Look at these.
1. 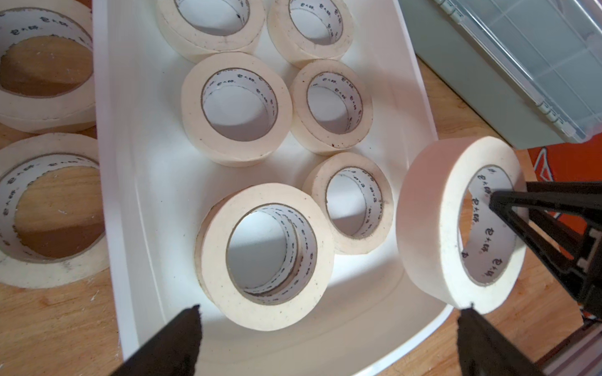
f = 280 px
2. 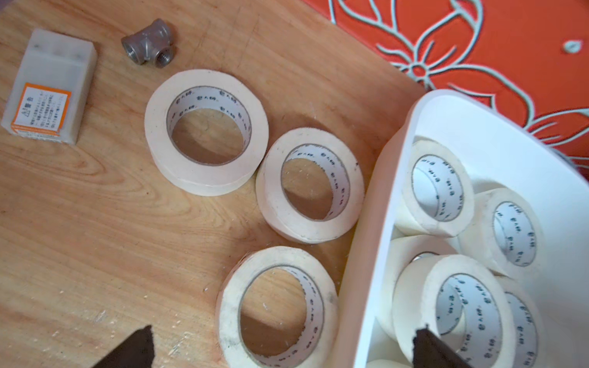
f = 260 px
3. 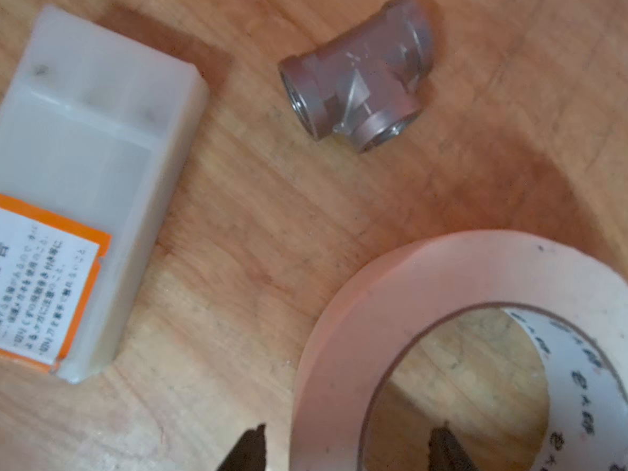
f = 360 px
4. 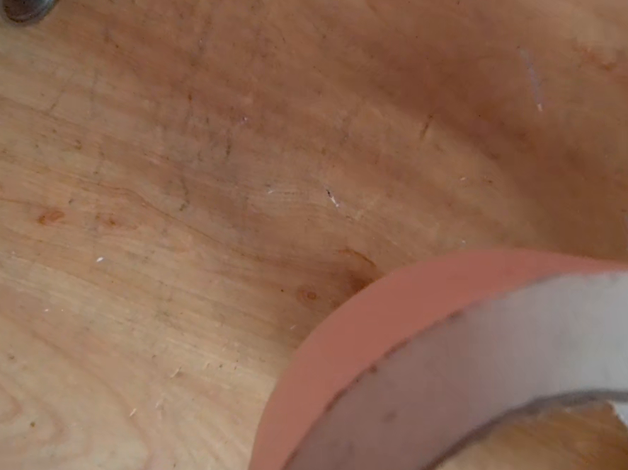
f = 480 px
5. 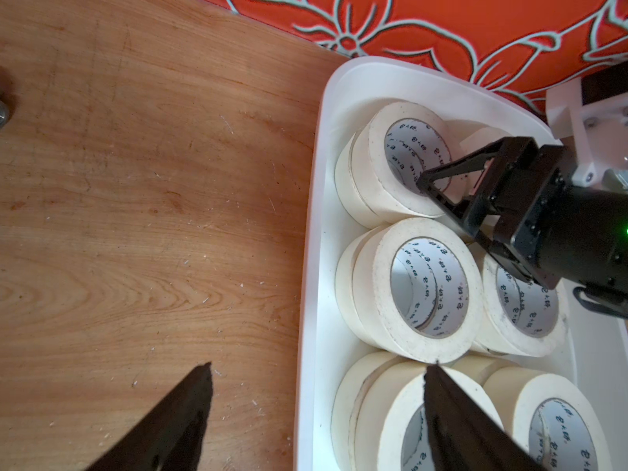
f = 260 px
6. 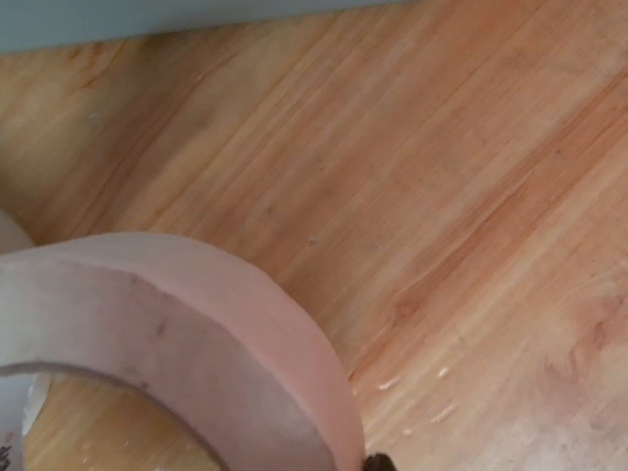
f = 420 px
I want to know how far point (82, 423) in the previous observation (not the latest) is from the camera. It's about 19.2 centimetres away.
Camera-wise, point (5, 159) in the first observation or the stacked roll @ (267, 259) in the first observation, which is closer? It looks like point (5, 159) in the first observation is nearer.
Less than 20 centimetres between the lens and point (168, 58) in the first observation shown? Nope
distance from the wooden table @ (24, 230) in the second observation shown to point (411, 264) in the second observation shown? It's about 35.5 centimetres.
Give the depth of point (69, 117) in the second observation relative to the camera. Its depth is about 22.1 centimetres.
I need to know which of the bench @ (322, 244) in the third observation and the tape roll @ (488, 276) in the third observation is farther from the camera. The bench, it's more distant.
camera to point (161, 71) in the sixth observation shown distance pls Maybe 18.8 centimetres.
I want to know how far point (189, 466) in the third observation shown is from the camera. I'd say 12.5 centimetres.
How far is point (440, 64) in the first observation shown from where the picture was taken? Somewhere near 43.0 centimetres.
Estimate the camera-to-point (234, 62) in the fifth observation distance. 30.5 centimetres from the camera.
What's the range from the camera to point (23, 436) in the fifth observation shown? 18.1 centimetres from the camera.
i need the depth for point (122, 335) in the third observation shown That's 12.7 centimetres.
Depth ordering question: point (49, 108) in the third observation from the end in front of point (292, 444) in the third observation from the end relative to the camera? Nope
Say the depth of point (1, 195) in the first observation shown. Maybe 23.6 centimetres.
